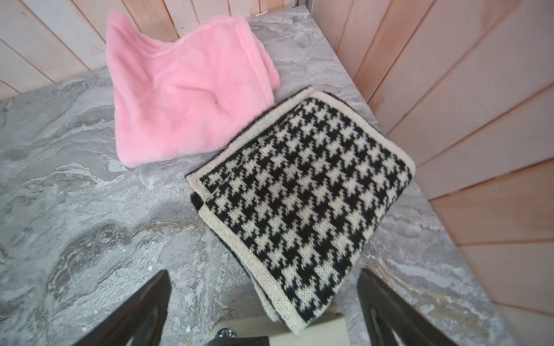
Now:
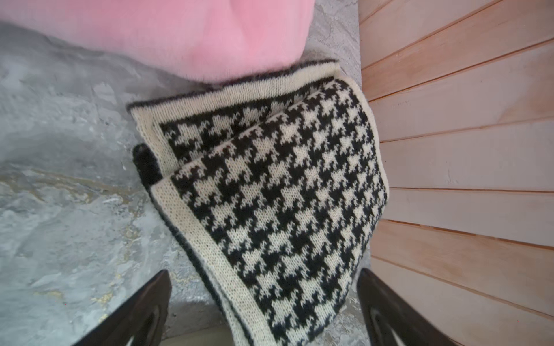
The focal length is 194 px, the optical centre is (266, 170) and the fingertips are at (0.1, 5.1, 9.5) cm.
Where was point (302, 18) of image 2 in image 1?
[259, 83]
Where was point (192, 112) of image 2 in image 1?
[214, 166]
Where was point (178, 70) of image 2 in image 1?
[205, 149]
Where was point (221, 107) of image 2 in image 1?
[228, 156]
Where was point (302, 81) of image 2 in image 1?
[277, 115]
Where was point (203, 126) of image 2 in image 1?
[221, 171]
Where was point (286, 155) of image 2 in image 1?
[266, 165]
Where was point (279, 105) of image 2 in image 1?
[263, 138]
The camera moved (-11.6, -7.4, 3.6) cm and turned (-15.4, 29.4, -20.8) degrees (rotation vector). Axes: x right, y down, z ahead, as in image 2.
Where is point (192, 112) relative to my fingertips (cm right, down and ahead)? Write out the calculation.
Same point in image 1: (214, 166)
Lens distortion: small
With the camera's turn undone = (214, 166) rotated by (15.4, -29.4, 20.8) degrees = (89, 50)
Disparity in x = 89 - 192 = -103 px
Pixels from centre = 89 - 266 = -177 px
Depth = (focal length * move right - pixels from centre * move ahead) / disparity = (194 * (-11.6) - (-177) * 3.6) / (-103) = (-2250.4 - (-637.2)) / (-103) = -1613.2 / (-103) = 15.7 cm
Right of the camera ≈ -5.9 cm
Down from the camera ≈ -4.4 cm
From the fingertips = (right, down, depth) - fingertips = (-5.9, -4.4, 15.7) - (0.1, 5.1, 9.5) = (-6.0, -9.5, 6.2) cm
Would closing now pinch that exact spot? no
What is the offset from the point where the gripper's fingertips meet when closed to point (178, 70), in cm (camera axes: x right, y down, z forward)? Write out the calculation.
Same point in image 1: (205, 149)
Lens distortion: small
With the camera's turn undone = (205, 149) rotated by (15.4, -29.4, 20.8) degrees = (78, 17)
Disparity in x = 78 - 178 = -100 px
Pixels from centre = 78 - 266 = -188 px
Depth = (focal length * move right - pixels from centre * move ahead) / disparity = (194 * (-11.6) - (-188) * 3.6) / (-100) = (-2250.4 - (-676.8)) / (-100) = -1573.6 / (-100) = 15.7 cm
Right of the camera ≈ -7.1 cm
Down from the camera ≈ -7.5 cm
From the fingertips = (right, down, depth) - fingertips = (-7.1, -7.5, 15.7) - (0.1, 5.1, 9.5) = (-7.2, -12.6, 6.2) cm
Would closing now pinch that exact spot? no
